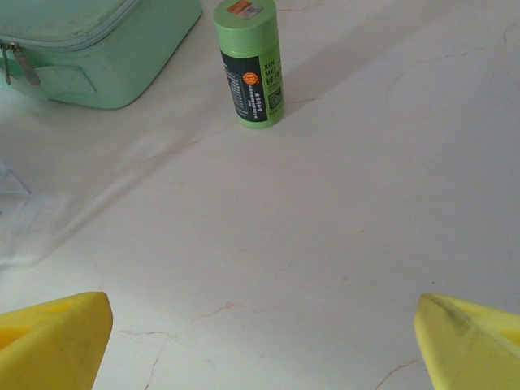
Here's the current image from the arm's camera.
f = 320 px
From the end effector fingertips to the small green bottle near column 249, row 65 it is 0.215m.
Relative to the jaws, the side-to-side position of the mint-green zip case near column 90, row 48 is 0.164m left.
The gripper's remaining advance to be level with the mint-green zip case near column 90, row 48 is 0.262m.
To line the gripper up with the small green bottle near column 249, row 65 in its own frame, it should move 0.011m left and 0.050m up.
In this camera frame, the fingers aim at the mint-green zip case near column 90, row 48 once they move up.
